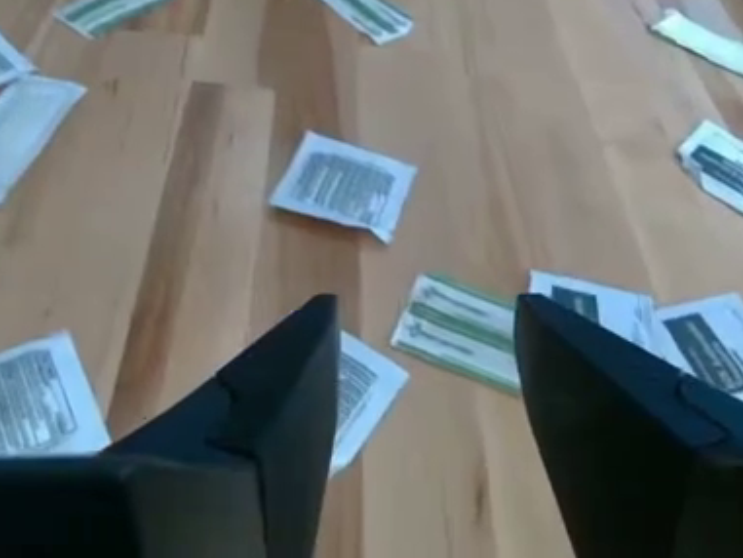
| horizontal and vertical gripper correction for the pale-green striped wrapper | Right 2 centimeters / down 8 centimeters |
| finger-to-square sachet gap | 19 centimeters |
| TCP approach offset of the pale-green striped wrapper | 13 centimeters |
